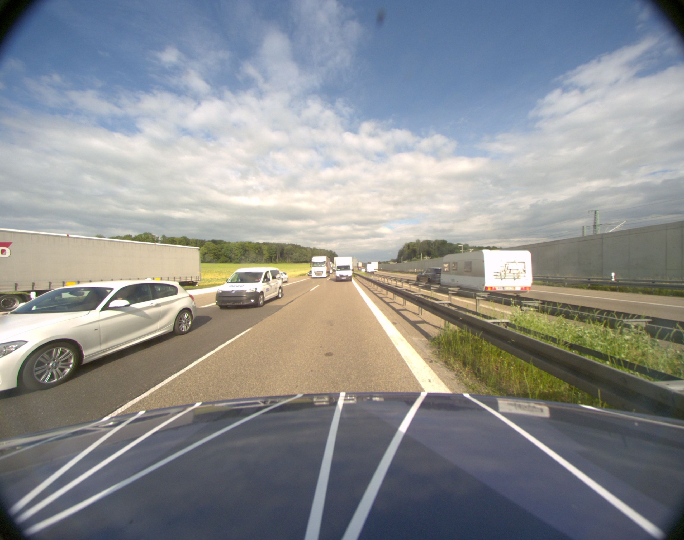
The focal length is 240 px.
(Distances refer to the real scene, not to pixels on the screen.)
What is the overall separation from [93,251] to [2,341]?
16.7 metres

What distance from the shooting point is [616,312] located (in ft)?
29.3

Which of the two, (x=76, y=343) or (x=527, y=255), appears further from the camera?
(x=527, y=255)

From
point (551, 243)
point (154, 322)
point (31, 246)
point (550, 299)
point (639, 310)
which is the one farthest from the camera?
point (551, 243)

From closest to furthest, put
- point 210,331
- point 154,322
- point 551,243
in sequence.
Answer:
point 154,322 → point 210,331 → point 551,243

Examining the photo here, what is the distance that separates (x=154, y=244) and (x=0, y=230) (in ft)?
24.2

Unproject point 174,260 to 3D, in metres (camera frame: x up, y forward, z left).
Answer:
(1.01, 20.35, 14.30)

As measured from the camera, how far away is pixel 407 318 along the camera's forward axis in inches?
308

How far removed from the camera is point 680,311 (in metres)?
9.19

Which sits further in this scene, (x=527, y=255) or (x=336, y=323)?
(x=527, y=255)

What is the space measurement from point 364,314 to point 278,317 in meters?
3.06

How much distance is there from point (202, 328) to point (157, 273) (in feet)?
51.8

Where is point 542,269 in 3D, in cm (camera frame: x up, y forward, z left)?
(13, 824, -684)

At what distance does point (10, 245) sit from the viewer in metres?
12.0

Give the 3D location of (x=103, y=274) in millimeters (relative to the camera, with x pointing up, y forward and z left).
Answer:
(-90, 15560, 15568)

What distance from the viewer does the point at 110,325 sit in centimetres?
417

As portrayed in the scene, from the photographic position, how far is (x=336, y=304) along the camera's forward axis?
11310 mm

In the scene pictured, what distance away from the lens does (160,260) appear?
19.2m

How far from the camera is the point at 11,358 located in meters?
2.95

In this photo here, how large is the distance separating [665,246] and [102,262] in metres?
40.7

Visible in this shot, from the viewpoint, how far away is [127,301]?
488 centimetres

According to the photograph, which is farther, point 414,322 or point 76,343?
point 414,322

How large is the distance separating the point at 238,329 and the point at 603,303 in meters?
15.6
